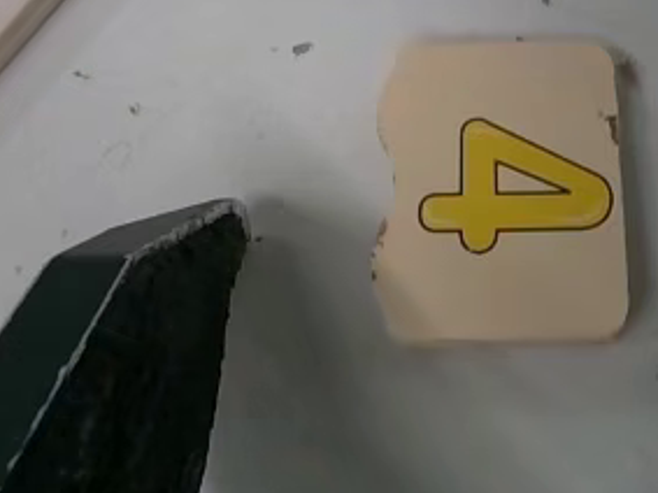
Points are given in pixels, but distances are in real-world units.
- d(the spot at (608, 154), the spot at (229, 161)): 1.8 in
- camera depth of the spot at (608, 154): 3.9 in
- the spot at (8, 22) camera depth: 4.7 in
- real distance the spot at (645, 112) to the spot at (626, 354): 1.1 in
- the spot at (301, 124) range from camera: 4.4 in
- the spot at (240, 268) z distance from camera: 4.1 in
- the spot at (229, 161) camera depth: 4.4 in
